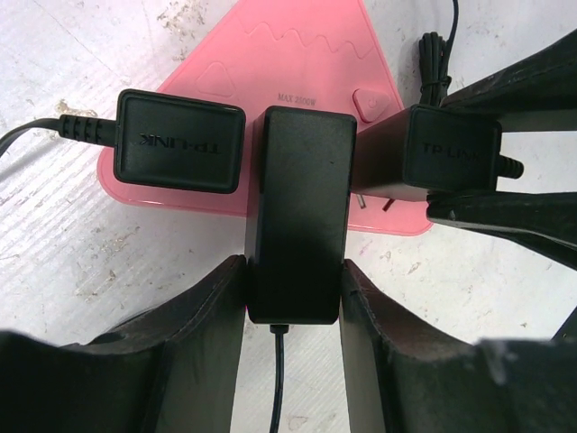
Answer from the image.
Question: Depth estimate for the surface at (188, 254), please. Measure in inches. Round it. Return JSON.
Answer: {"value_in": 8}

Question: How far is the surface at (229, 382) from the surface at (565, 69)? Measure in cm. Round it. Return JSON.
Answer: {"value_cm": 12}

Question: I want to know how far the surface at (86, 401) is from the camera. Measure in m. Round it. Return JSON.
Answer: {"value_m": 0.05}

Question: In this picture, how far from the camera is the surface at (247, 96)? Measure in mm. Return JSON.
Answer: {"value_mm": 155}

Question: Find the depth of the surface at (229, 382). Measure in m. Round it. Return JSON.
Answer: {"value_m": 0.11}

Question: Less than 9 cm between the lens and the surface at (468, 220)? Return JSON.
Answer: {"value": false}

